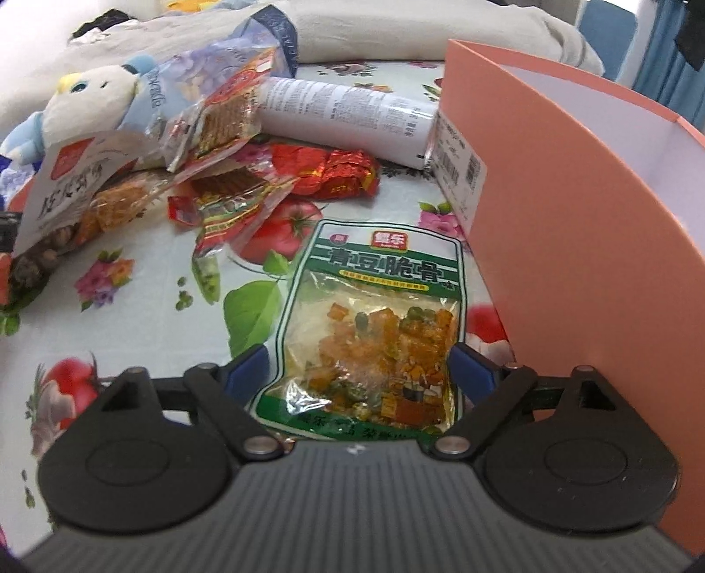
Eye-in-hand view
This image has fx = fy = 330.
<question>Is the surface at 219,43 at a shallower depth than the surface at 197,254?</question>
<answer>no</answer>
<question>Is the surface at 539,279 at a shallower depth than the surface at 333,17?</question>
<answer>yes</answer>
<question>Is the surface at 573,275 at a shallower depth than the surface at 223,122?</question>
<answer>yes</answer>
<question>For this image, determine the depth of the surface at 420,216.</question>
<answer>23.5 cm</answer>
